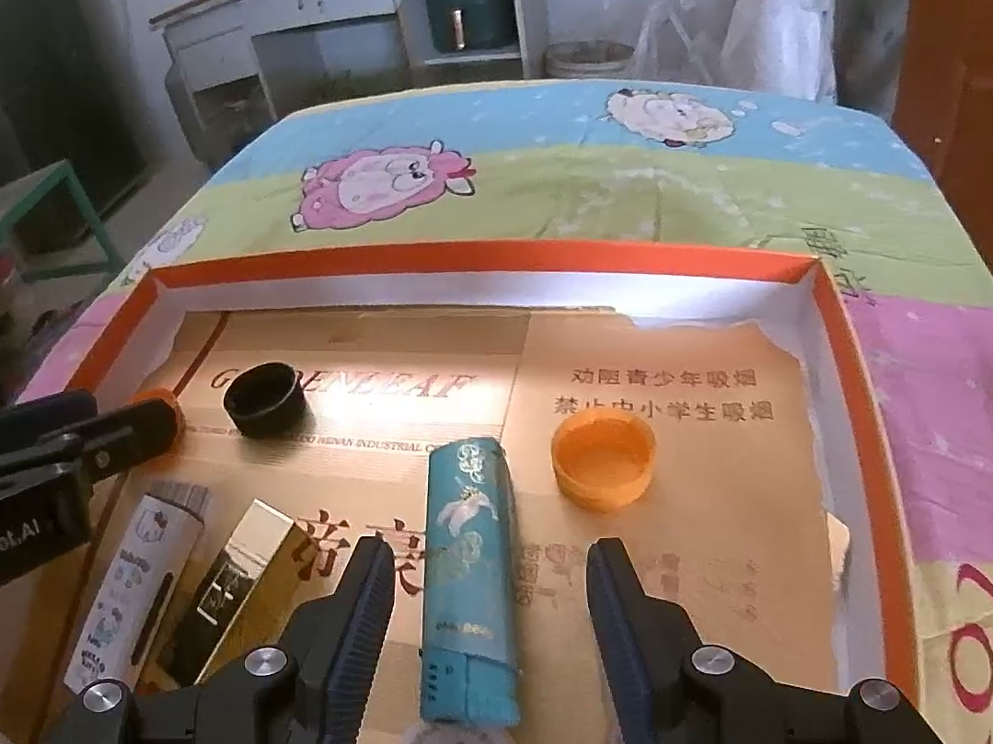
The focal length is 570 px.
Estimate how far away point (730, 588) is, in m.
0.14
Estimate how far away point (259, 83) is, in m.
1.54
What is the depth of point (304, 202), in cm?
32.6
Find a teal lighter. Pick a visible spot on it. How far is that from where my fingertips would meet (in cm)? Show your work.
Where the fingertips would meet: at (499, 561), depth ≈ 12.9 cm
Teal lighter: at (469, 586), depth ≈ 13.2 cm
Ahead = object depth - fingertip depth = 13.2 - 12.9 = 0.3 cm
Right of the fingertips ≈ -0.7 cm
Down from the fingertips ≈ 0.7 cm
Total distance = sqrt(ahead^2 + right^2 + down^2) = sqrt(0.3^2 + (-0.7)^2 + 0.7^2) = 1.0 cm
